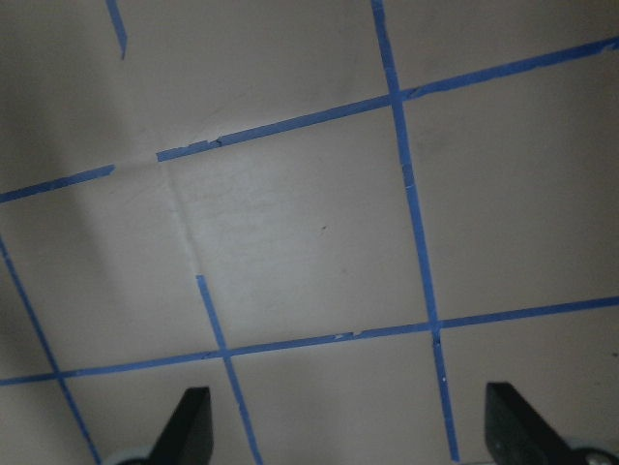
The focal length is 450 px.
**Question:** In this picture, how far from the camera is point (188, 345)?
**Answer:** 54.5cm.

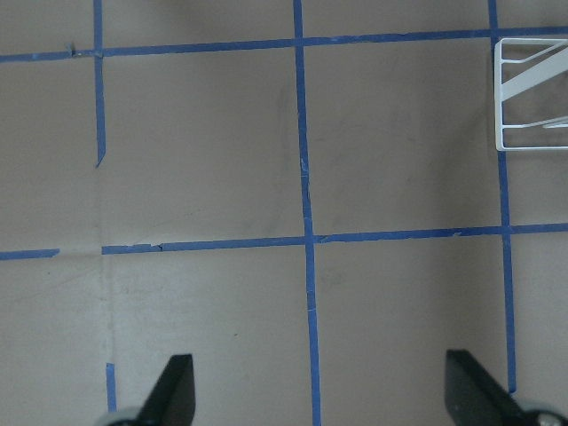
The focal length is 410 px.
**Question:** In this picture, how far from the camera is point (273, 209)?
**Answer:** 49.7cm.

